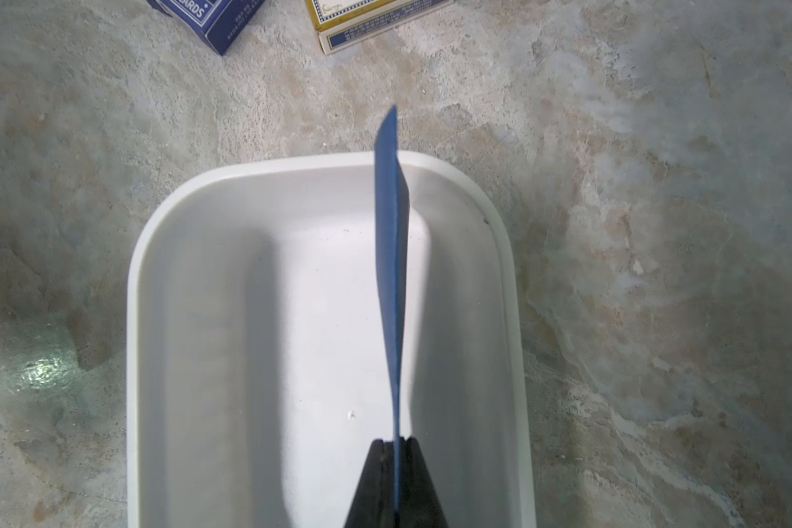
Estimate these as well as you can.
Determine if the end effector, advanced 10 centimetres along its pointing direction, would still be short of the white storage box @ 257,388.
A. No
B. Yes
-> A
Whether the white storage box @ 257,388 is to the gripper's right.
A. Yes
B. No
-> B
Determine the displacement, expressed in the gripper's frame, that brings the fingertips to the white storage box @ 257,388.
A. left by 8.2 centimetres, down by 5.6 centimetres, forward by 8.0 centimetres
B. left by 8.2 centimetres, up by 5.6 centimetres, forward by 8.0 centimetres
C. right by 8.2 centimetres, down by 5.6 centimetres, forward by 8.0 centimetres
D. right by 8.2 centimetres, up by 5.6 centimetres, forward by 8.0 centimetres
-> A
